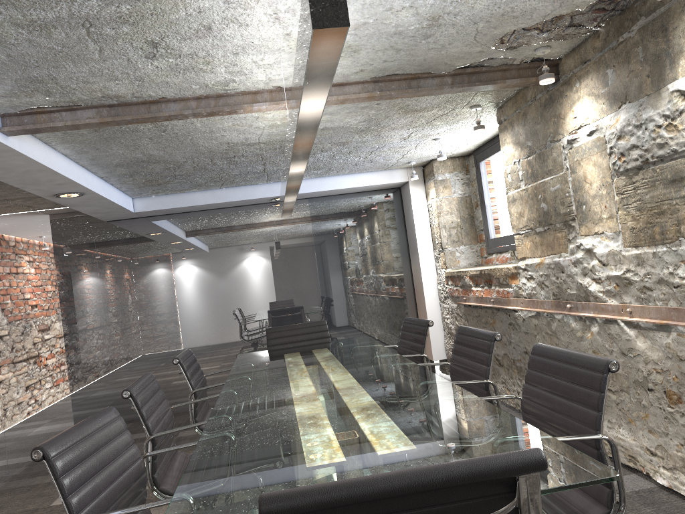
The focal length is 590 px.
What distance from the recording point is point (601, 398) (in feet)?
5.30

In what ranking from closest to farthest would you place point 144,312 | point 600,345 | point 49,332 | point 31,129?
point 31,129
point 600,345
point 49,332
point 144,312

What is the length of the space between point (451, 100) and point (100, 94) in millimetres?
2035

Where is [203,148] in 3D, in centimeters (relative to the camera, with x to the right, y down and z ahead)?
(-95, -75, 407)

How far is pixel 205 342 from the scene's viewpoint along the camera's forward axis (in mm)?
6057

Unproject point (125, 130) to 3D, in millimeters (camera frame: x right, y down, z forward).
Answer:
(-1249, -726, 3414)

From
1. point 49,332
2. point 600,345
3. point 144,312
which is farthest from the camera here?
point 144,312

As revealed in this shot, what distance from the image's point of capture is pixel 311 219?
20.4 feet

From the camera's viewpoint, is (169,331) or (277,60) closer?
(277,60)

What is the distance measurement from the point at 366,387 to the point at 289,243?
13.0ft

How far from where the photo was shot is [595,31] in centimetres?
282

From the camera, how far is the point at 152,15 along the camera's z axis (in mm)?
2080

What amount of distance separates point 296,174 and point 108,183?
279 cm

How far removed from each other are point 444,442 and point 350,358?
1.74 metres

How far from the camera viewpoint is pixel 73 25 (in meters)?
2.07

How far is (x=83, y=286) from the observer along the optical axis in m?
5.94

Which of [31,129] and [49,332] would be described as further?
[49,332]

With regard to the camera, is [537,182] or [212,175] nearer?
[537,182]

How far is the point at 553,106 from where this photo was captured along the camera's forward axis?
10.8ft

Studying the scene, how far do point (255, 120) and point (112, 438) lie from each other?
87.6 inches

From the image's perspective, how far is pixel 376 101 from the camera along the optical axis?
349 cm

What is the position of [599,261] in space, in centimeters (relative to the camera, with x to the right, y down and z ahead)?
(130, 2, 302)

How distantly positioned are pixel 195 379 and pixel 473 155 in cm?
343
